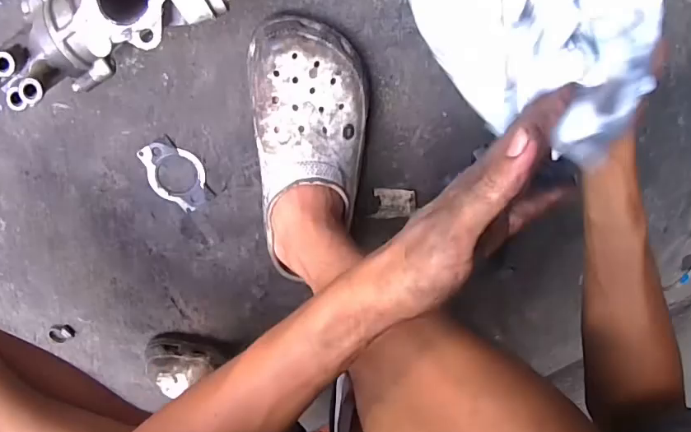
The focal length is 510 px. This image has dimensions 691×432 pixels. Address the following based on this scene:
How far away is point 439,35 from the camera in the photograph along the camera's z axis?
32.6cm

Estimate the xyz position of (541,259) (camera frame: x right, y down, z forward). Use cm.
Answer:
(29.6, 7.3, 72.7)

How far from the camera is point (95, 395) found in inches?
16.19

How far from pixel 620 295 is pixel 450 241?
0.184m

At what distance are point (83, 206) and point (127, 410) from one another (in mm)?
240

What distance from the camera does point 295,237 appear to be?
0.464 metres

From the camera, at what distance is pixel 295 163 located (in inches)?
18.10

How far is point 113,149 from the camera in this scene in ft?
1.631

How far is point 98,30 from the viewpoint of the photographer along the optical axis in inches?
13.04

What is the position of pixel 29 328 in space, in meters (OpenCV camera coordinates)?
(-0.450, 0.176, 0.614)

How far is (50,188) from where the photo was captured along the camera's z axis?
508mm

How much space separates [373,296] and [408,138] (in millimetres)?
331

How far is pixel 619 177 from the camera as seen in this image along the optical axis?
0.303m

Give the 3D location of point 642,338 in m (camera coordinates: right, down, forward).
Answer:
(0.221, 0.100, 0.326)

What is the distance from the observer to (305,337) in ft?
0.923
